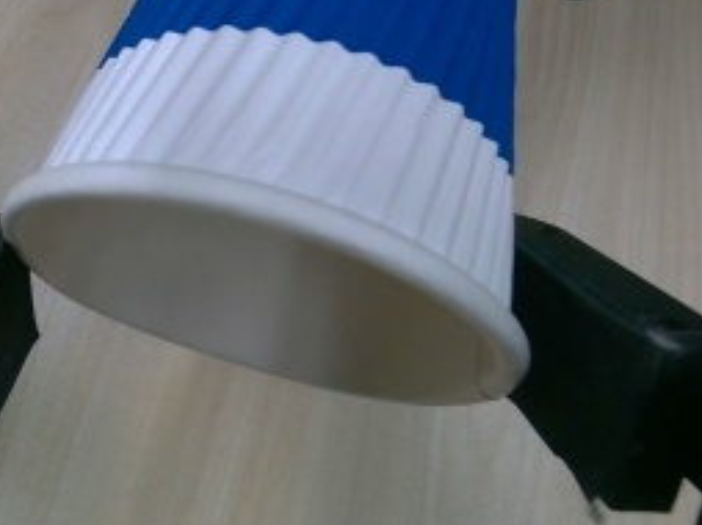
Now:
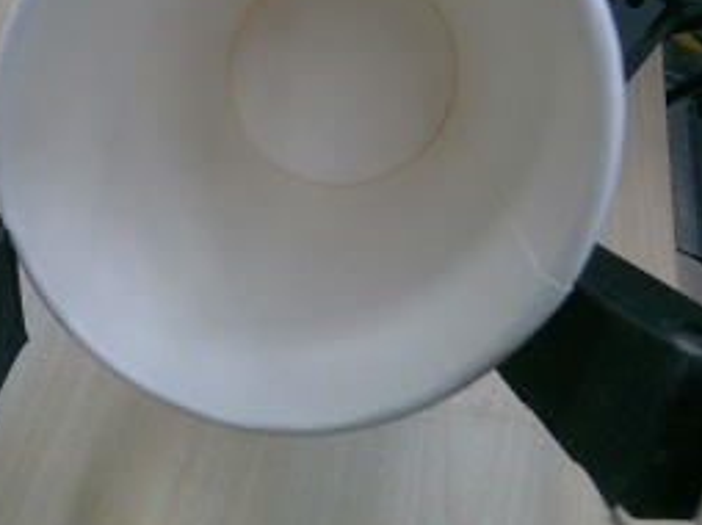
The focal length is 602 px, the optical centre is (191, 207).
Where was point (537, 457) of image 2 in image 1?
hidden
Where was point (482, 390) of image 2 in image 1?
hidden
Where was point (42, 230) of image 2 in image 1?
moved
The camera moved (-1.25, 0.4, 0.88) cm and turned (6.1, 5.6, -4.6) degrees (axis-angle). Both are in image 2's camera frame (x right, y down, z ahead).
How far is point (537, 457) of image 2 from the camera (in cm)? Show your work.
In image 1: hidden, so can't triangulate
Depth ~ 18.0 cm
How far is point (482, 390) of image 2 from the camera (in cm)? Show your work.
In image 1: hidden, so can't triangulate
Depth ~ 18.7 cm
